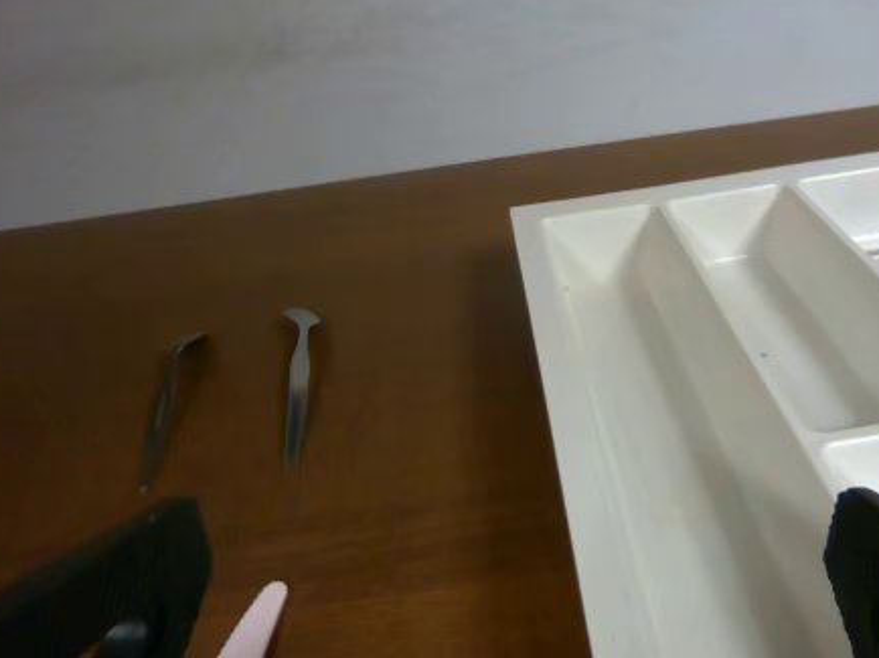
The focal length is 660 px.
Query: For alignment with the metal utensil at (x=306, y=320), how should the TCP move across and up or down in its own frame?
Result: left: 140 millimeters / down: 130 millimeters
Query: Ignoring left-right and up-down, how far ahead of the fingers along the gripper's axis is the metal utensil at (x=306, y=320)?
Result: 303 millimeters
